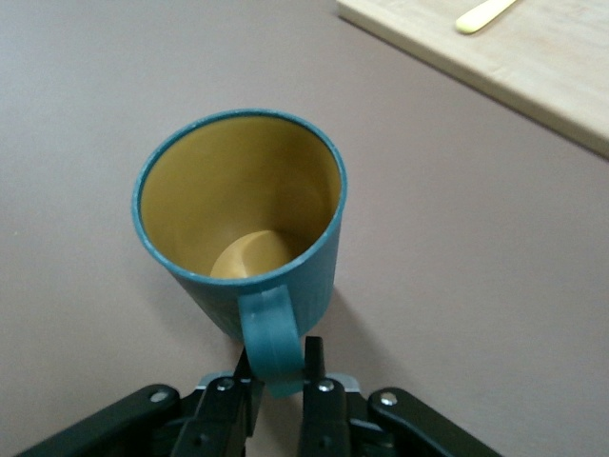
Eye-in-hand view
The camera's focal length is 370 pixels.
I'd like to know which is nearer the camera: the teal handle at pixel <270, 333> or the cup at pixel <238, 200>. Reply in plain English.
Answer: In the comparison between the teal handle at pixel <270, 333> and the cup at pixel <238, 200>, the closer to the camera is the teal handle.
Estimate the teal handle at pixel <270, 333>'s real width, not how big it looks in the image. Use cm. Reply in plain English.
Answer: The estimated width of the teal handle at pixel <270, 333> is 2 centimetres.
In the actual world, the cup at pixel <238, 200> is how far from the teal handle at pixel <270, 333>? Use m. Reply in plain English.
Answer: In the real scene, the cup at pixel <238, 200> and the teal handle at pixel <270, 333> are separated by 0.10 metres, point to point.
